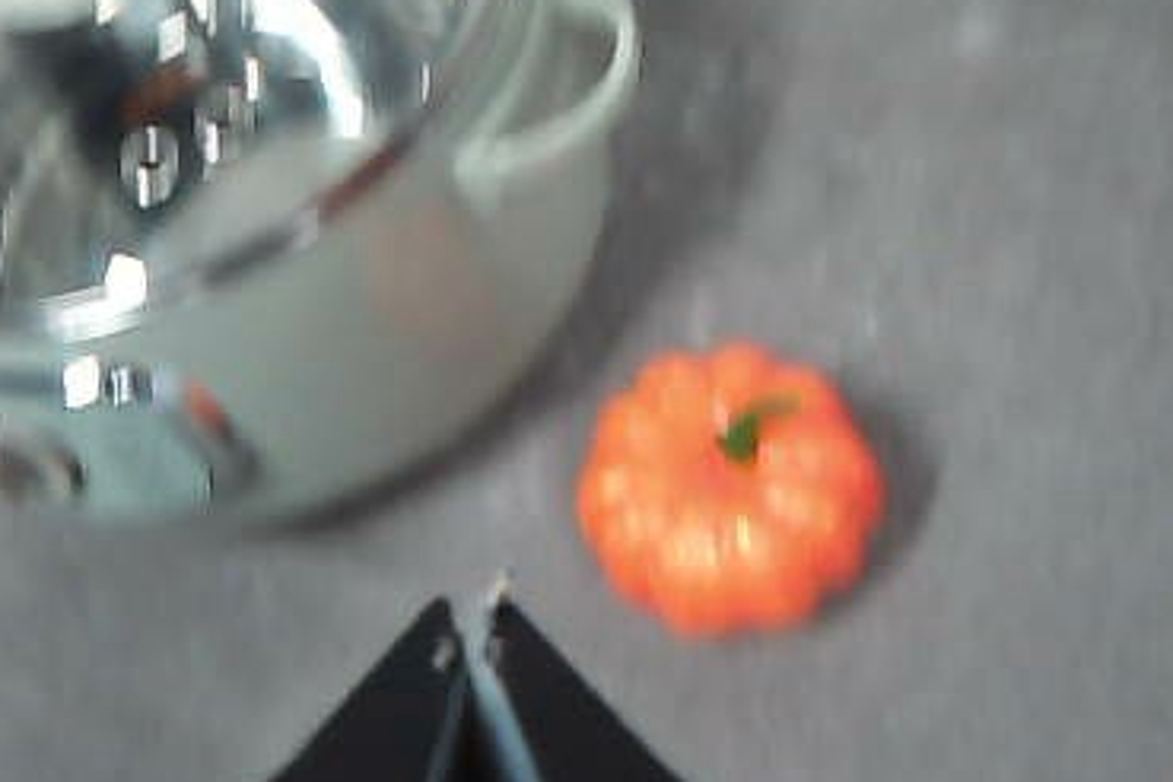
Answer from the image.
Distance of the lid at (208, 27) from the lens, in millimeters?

about 524 millimeters

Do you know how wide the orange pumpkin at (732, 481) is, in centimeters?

about 7.9 centimeters

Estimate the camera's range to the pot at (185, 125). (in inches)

about 21.4 inches

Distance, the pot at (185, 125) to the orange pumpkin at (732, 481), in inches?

about 10.6 inches

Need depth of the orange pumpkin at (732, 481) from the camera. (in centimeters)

about 38.1 centimeters

